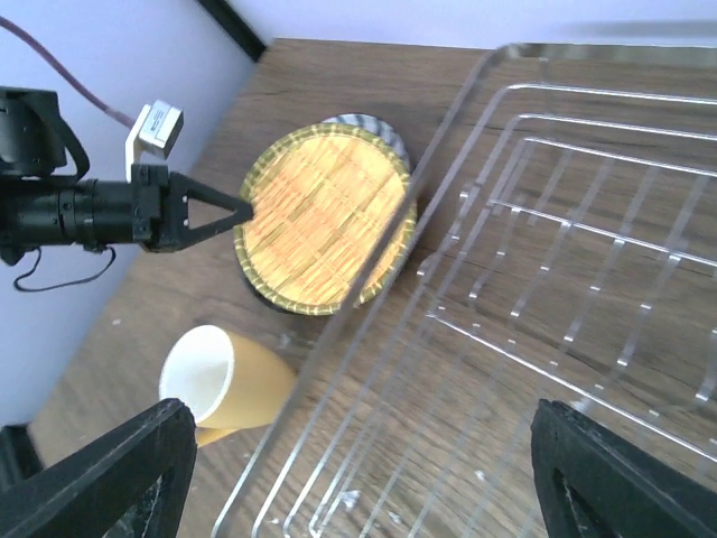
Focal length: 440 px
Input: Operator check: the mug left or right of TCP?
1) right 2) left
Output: 2)
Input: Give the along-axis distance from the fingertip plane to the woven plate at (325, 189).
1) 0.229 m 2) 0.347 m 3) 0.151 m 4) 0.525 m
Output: 2)
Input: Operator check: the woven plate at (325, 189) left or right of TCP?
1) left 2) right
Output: 1)
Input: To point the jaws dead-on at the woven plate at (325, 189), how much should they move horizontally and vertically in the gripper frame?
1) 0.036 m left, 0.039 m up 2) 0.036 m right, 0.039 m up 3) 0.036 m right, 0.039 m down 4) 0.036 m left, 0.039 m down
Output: 4)
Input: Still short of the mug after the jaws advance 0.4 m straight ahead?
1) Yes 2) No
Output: 2)
